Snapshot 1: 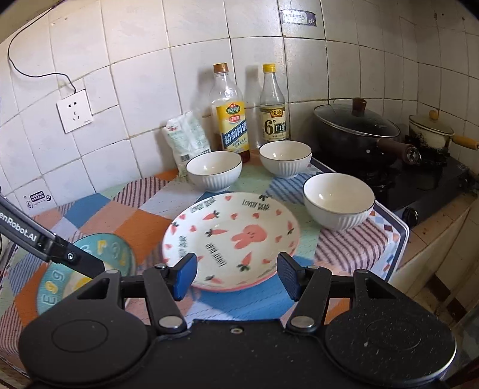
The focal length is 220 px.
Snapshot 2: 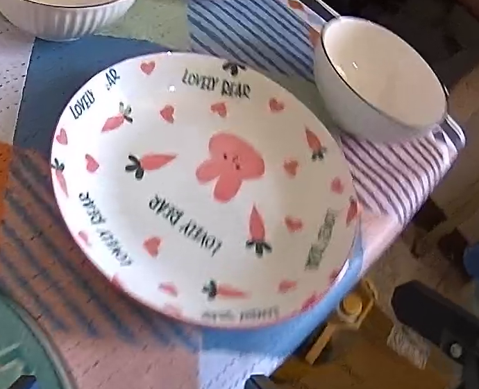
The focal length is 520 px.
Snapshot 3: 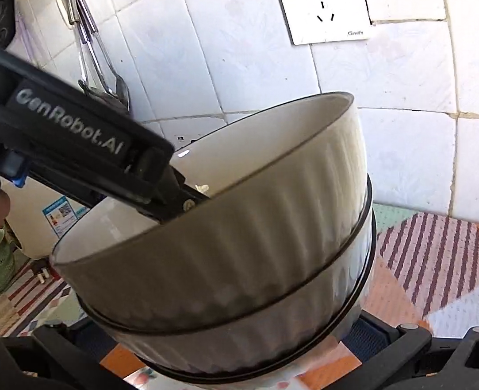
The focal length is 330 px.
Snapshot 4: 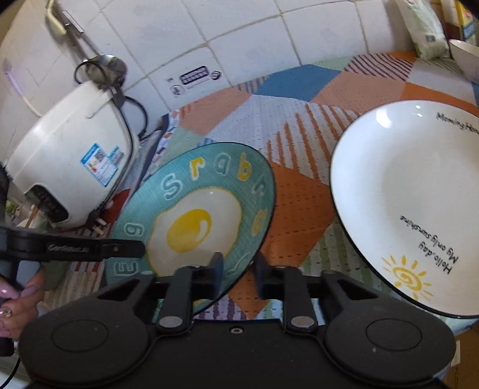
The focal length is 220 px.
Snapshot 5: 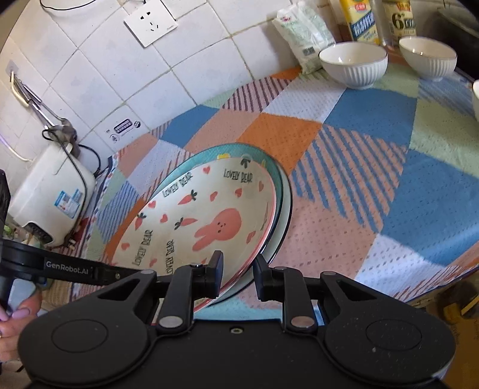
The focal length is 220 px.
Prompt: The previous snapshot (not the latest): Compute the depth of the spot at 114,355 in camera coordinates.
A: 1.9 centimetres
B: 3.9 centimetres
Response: B: 3.9 centimetres

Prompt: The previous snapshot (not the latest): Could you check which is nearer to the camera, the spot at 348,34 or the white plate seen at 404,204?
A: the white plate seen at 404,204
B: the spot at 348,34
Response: A: the white plate seen at 404,204

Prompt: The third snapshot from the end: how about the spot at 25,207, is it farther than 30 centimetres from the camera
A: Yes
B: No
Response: A: Yes

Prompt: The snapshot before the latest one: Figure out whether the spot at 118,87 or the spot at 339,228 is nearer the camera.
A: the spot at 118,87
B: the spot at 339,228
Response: B: the spot at 339,228

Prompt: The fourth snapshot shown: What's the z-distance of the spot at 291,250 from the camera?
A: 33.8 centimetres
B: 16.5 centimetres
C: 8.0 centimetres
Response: B: 16.5 centimetres

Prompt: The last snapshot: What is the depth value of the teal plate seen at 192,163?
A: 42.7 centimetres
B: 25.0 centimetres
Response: B: 25.0 centimetres

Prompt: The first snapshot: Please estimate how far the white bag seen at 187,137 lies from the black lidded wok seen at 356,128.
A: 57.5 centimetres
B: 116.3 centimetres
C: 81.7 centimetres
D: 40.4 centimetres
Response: D: 40.4 centimetres

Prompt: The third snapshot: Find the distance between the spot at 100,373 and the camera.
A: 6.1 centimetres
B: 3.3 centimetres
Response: A: 6.1 centimetres

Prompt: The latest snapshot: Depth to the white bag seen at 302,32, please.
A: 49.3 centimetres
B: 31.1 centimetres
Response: B: 31.1 centimetres

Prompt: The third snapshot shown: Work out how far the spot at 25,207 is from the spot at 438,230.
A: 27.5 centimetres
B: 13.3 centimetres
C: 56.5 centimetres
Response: C: 56.5 centimetres

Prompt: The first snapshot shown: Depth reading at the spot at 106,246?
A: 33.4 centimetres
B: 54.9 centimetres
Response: A: 33.4 centimetres

